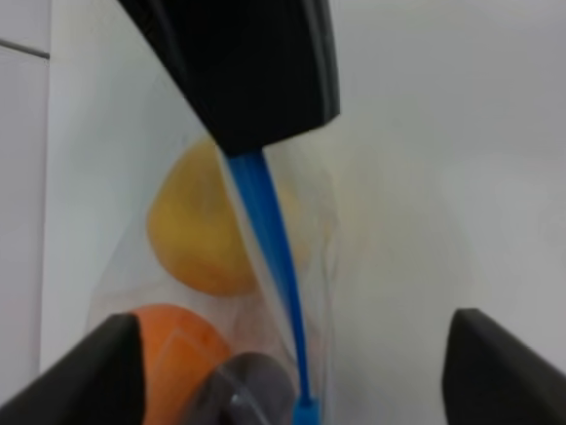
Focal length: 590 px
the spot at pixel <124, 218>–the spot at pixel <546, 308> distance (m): 0.221
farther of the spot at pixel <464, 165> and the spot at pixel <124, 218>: spot at pixel <124, 218>
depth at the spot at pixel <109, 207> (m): 0.338
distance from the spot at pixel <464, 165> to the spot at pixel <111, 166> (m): 0.204
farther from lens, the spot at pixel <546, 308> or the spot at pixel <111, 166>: spot at pixel <111, 166>
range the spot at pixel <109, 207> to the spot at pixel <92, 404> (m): 0.255
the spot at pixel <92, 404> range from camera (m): 0.095
